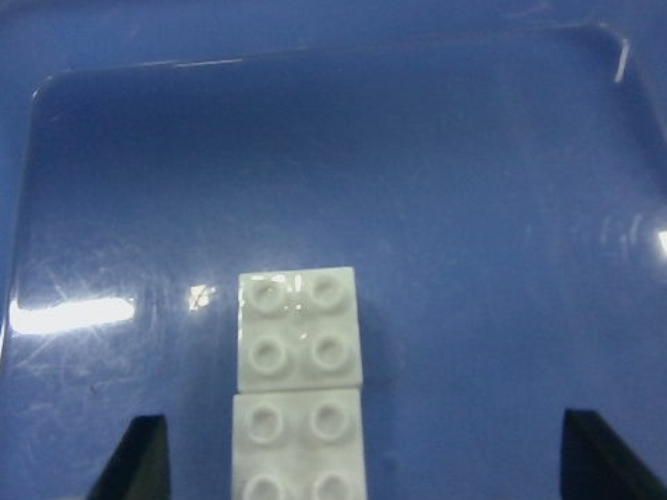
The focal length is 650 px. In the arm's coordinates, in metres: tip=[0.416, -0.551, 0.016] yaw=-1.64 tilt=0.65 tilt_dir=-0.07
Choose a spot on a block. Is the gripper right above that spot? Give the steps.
Block: pixel (300, 470)
Spot straight below the gripper: (360, 428)
Offset right in the image ~ -0.014 m
Offset up in the image ~ -0.009 m
Image right, in the arm's axes = (cos(yaw), sin(yaw)) = (cos(-1.64), sin(-1.64)) = (-0.069, -0.998)
Image up, in the arm's axes = (-sin(yaw), cos(yaw)) = (0.998, -0.069)
Move = offset right * image right + offset up * image up = -0.014 * (-0.069, -0.998) + (-0.009) * (0.998, -0.069) = (-0.008, 0.015) m
Goal = tip + move = (0.416, -0.551) + (-0.008, 0.015) = (0.408, -0.536) m
Distance to move = sqrt((-0.008)**2 + 0.015**2) = 0.017 m
Lined up (within 0.02 m)? 0.017 < 0.02, so yes
